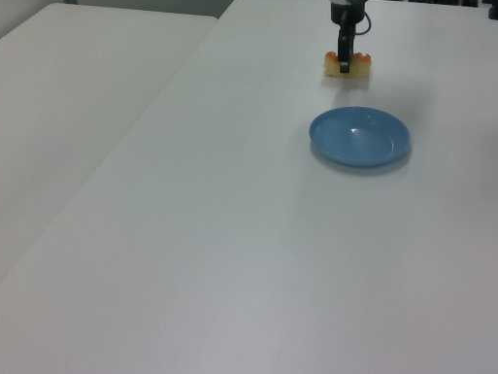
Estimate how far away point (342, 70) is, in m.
1.39
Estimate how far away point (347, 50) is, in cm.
133.8
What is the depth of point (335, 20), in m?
1.34
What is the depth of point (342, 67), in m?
1.39
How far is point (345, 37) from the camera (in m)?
1.33
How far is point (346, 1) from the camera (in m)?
1.29
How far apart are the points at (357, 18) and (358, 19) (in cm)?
0.5
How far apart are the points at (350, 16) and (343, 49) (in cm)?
7.4
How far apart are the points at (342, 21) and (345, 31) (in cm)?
2.5
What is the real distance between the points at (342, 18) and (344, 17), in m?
0.007
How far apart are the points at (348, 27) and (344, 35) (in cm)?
1.9
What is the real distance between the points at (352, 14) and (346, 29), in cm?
3.9
